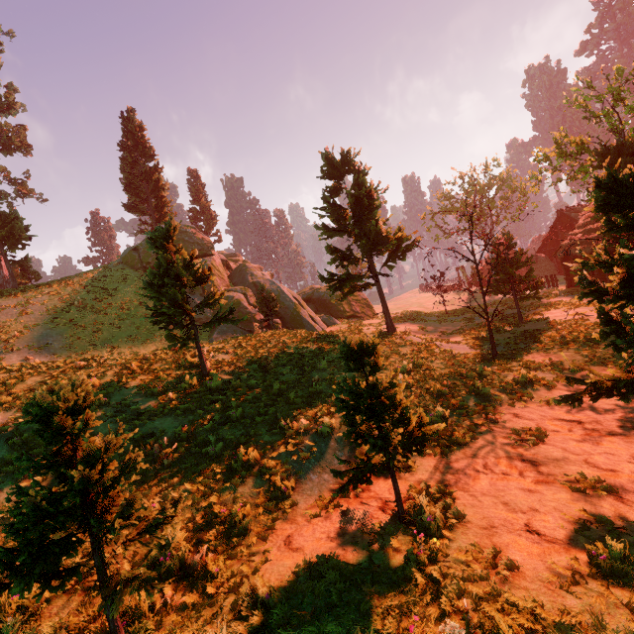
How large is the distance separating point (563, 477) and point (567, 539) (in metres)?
2.03

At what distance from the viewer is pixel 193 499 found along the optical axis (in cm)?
694

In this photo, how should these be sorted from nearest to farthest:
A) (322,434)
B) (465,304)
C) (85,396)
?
1. (85,396)
2. (322,434)
3. (465,304)

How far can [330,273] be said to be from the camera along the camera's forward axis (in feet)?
60.6

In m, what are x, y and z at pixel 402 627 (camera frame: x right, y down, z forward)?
(0.97, 3.51, 3.58)

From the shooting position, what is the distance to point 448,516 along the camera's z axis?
5.92 meters

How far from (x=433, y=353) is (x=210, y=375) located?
10317mm

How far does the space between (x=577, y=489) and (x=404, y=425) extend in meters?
3.63

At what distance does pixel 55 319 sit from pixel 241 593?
75.7 feet

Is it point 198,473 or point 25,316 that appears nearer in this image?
point 198,473

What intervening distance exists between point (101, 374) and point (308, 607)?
1124 cm

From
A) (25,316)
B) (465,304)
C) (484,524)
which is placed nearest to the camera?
(484,524)

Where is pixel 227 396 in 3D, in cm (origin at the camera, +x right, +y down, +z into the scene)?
(-313, 279, 1108)

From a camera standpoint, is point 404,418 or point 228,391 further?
point 228,391

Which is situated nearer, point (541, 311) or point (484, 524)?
point (484, 524)

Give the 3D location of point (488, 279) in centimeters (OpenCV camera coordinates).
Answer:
(783, -169, 1444)

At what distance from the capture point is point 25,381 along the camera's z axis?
1158cm

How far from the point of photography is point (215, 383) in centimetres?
1156

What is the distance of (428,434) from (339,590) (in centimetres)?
283

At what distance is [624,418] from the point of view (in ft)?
29.2

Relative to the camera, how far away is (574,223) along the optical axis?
37.6 metres

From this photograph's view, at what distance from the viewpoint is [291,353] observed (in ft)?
50.9

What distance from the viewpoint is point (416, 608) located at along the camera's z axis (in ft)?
13.4
